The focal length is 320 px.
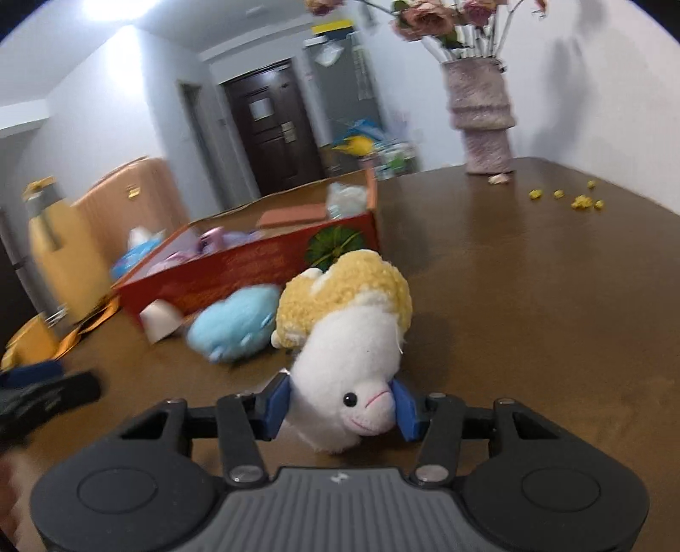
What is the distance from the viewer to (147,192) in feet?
1.77

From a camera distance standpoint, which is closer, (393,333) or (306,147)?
(393,333)

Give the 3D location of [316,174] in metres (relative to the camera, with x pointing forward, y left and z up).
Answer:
(4.535, 0.379, 2.022)

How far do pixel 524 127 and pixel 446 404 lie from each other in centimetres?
87.1

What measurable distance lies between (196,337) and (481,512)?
0.26 meters

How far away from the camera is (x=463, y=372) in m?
0.18

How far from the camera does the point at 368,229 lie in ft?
0.86

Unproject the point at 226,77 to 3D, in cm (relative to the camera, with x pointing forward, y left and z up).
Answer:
(357.2, 171.5, 343.0)

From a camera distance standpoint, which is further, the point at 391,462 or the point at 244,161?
the point at 244,161

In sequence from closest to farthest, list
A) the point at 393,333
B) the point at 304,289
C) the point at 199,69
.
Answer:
1. the point at 393,333
2. the point at 304,289
3. the point at 199,69

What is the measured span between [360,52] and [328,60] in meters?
0.31

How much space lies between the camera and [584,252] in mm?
246

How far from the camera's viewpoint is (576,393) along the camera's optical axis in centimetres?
14.0

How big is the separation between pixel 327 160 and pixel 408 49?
10.344ft

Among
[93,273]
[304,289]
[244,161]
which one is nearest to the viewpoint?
[304,289]

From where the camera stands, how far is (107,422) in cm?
22.3

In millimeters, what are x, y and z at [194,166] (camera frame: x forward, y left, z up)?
(2886, 1565, 1507)

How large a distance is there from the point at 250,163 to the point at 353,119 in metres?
2.33

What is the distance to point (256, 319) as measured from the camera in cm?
24.3

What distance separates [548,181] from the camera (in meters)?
0.44

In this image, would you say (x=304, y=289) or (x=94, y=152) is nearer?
(x=304, y=289)

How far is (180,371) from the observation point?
26.2 centimetres

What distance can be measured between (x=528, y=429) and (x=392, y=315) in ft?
0.28
